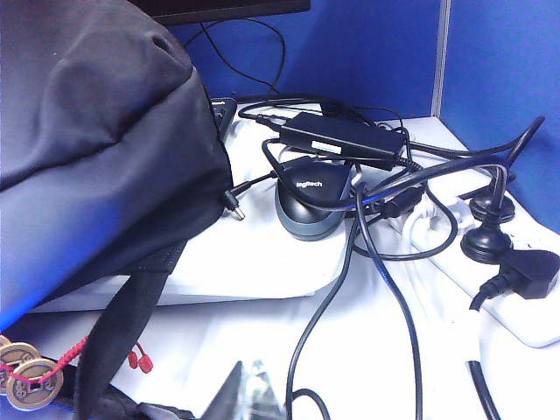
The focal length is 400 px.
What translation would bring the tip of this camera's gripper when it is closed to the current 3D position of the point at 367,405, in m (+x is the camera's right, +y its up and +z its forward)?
(0.058, -0.079, 0.140)

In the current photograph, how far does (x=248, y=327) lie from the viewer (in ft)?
0.97

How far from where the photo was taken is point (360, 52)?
63.6cm

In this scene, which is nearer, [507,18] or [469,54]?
[507,18]

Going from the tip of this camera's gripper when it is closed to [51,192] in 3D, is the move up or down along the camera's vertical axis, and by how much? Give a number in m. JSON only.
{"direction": "up", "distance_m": 0.046}

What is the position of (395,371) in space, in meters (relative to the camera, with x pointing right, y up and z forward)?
(0.070, -0.103, 0.254)

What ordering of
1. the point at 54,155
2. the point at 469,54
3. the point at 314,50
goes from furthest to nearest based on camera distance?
the point at 314,50 → the point at 469,54 → the point at 54,155

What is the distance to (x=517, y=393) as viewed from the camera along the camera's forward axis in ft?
0.76

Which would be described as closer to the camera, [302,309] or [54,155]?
[54,155]

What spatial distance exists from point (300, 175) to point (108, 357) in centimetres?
18.0

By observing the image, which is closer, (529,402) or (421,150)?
(529,402)

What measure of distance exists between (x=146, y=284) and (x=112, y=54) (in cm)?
14.0

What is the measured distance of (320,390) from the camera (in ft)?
0.81

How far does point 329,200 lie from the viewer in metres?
0.28

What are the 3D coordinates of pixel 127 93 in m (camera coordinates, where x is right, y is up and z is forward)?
(-0.089, 0.065, 0.226)

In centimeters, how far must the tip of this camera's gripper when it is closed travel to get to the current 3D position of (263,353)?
19.0

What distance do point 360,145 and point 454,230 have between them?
6.17 inches

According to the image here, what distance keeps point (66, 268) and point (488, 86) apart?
481 mm

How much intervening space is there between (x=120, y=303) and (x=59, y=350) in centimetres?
10.6

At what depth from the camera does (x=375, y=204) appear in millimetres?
349

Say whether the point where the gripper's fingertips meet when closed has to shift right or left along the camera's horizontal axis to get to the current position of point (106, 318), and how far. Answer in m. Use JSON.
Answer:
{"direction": "left", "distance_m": 0.087}

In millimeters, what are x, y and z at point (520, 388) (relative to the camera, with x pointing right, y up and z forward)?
(139, -106, 236)

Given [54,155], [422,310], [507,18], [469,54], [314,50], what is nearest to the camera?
[54,155]

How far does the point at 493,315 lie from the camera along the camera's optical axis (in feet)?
0.91

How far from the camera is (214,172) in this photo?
28.2 centimetres

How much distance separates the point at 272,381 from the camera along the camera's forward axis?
256mm

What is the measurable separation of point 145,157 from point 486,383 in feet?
0.75
